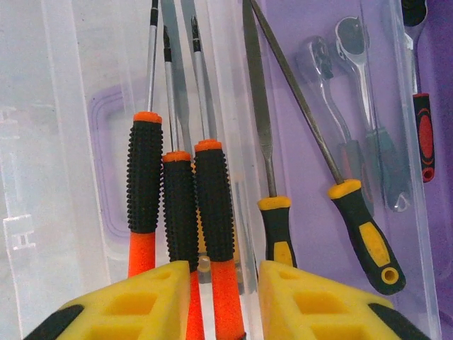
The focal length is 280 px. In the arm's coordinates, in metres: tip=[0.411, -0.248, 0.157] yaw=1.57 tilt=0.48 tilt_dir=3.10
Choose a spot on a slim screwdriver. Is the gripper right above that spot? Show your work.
Slim screwdriver: at (180, 203)
Spot straight below the gripper: (223, 265)
Error right in the image ≈ -0.017 m
Error up in the image ≈ 0.023 m
Image right, in the arm's axes = (cos(yaw), sin(yaw)) = (cos(1.57), sin(1.57)) = (0.001, 1.000)
Image up, in the arm's axes = (-sin(yaw), cos(yaw)) = (-1.000, 0.001)
Move = error right × image right + error up × image up = -0.017 × (0.001, 1.000) + 0.023 × (-1.000, 0.001) = (-0.023, -0.017) m
Target = tip + move = (0.411, -0.248) + (-0.023, -0.017) = (0.388, -0.265) m
Distance to move = √((-0.023)² + (-0.017)²) = 0.029 m
Lined up (within 0.02 m)? 0.029 ≥ 0.02, so no
